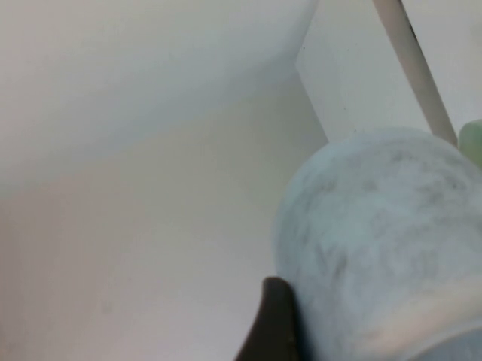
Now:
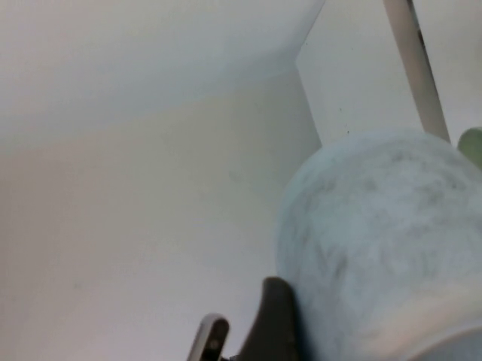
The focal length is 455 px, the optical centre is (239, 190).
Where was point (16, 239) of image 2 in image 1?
[39, 268]
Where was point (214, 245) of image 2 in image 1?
[232, 255]
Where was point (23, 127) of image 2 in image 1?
[35, 159]
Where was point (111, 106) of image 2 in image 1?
[118, 129]
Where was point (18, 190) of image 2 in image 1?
[36, 220]
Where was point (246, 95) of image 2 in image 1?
[250, 103]
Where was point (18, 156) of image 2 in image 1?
[33, 187]
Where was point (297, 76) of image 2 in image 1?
[298, 79]
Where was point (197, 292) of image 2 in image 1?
[221, 304]
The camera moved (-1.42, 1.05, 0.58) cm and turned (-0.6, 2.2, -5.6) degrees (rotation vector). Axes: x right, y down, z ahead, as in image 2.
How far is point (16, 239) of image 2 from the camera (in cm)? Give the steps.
Match in image 1: (39, 268)
Lens distortion: small
With the camera's turn undone = (39, 268) rotated by (0.6, -2.2, 5.6) degrees = (12, 243)
Disparity in x = 12 - 16 = -4 px, too small to triangulate
Depth ~ 115.7 cm
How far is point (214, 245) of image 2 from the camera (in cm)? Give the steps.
Match in image 1: (232, 255)
Lens distortion: small
With the camera's turn undone = (232, 255) rotated by (0.6, -2.2, 5.6) degrees = (208, 248)
Disparity in x = 208 - 214 = -6 px, too small to triangulate
Depth ~ 130.1 cm
